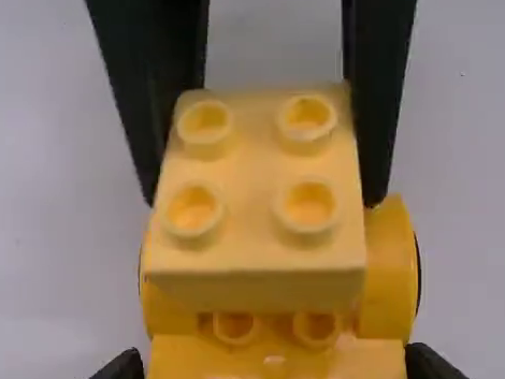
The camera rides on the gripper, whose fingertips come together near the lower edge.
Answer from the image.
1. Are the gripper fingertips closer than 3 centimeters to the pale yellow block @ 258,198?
no
